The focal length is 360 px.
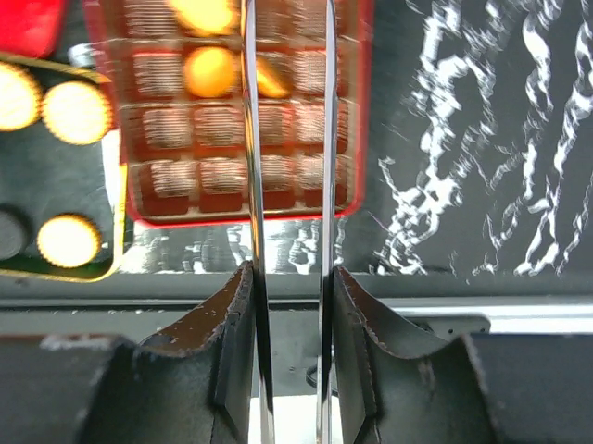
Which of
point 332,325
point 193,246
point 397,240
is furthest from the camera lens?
point 397,240

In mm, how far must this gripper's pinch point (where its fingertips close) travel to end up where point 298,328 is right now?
266

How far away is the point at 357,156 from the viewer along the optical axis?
326 mm

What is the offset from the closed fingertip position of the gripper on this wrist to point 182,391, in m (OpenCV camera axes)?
(-0.013, 0.001, -0.104)

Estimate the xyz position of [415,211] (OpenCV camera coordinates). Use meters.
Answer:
(0.117, -0.015, 0.368)

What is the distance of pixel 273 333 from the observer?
395 millimetres

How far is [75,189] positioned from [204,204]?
118mm

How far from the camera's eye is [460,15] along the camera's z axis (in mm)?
310

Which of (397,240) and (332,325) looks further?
(397,240)

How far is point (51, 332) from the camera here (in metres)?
0.365

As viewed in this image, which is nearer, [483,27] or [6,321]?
[483,27]

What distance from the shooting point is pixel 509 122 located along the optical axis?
0.348 m

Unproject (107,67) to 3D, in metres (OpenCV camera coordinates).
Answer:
(-0.140, -0.116, 0.261)

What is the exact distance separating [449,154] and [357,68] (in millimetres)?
128

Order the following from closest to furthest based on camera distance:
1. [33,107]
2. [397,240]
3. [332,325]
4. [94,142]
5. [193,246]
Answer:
[332,325] → [33,107] → [94,142] → [193,246] → [397,240]

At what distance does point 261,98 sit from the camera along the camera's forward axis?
0.303 m

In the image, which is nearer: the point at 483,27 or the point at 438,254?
the point at 483,27

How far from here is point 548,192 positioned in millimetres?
379

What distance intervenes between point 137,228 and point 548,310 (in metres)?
0.475

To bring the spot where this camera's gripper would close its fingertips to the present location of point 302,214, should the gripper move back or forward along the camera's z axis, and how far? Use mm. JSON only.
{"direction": "forward", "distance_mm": 180}

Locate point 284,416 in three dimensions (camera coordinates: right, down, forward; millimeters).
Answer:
(-19, 232, 438)

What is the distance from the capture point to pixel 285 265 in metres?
0.372

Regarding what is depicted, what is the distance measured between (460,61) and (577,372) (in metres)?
0.353

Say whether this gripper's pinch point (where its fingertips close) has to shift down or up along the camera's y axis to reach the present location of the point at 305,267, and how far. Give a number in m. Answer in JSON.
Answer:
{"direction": "down", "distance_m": 0.024}

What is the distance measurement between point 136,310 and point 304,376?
19.9 centimetres

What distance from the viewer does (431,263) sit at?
0.392m

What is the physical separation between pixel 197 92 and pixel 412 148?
0.657ft
